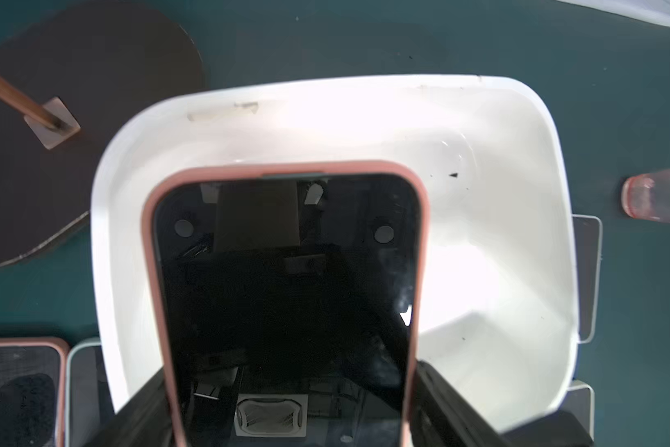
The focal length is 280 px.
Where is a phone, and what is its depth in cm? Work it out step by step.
Position in the image: (284, 252)
Endpoints: (156, 318), (416, 318)
Size in pixels = 416 − 156 = 260 px
Physical size ≈ 7.3 cm
Depth = focal length × physical size ÷ size in pixels = 280 × 7.3 ÷ 260 = 7.9 cm
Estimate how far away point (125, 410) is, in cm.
7.0
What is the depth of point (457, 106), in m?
0.23
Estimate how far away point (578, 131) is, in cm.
35.0
